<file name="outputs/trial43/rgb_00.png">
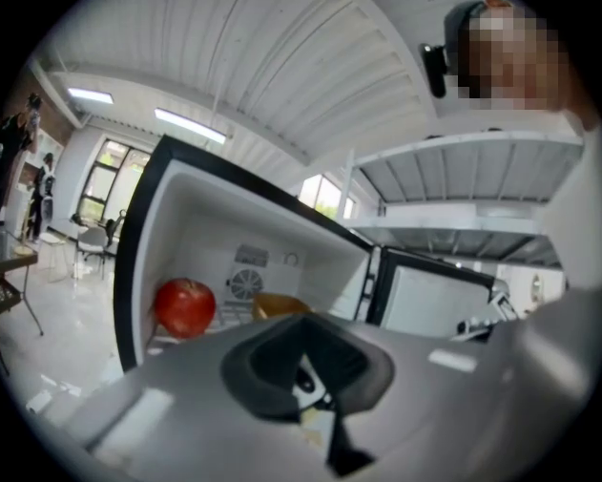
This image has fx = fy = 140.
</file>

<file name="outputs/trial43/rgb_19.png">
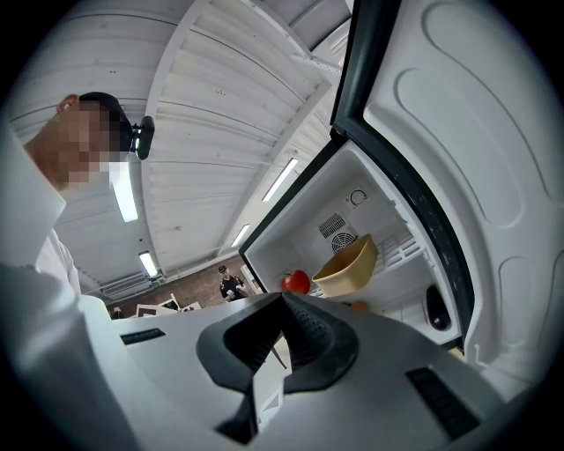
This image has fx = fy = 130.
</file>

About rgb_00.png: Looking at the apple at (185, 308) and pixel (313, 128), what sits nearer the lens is the apple at (185, 308).
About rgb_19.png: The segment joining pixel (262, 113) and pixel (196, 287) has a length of 4.58 m.
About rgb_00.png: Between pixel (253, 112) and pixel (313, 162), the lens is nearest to pixel (253, 112).
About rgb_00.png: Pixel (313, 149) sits 2.06 m from the camera.
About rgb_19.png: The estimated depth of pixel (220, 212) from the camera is 2.82 m.
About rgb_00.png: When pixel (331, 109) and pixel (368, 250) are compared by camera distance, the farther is pixel (331, 109).
